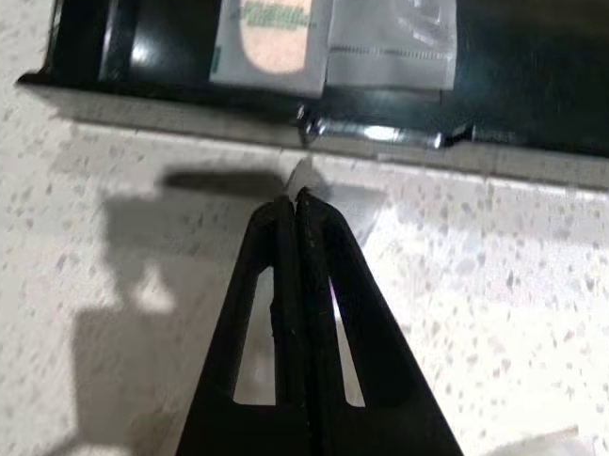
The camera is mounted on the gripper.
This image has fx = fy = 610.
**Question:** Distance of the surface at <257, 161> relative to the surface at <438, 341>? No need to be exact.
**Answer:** 0.09 m

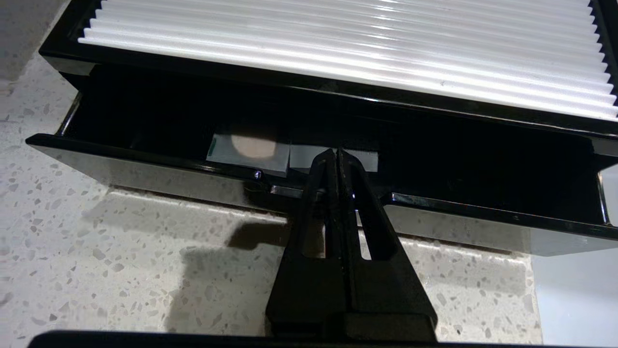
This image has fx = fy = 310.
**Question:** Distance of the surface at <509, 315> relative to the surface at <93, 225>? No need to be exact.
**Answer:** 0.20 m

